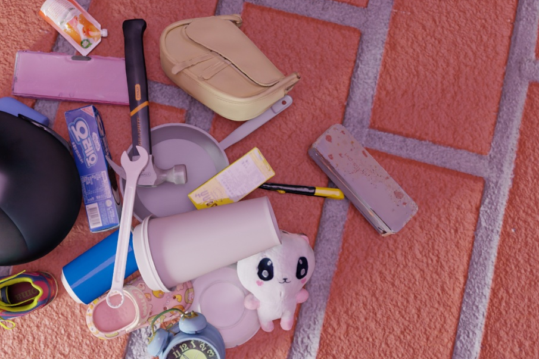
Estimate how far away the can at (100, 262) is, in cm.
95.7
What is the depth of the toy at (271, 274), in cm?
95.2
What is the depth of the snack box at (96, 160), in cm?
99.1
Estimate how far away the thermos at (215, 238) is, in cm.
89.3
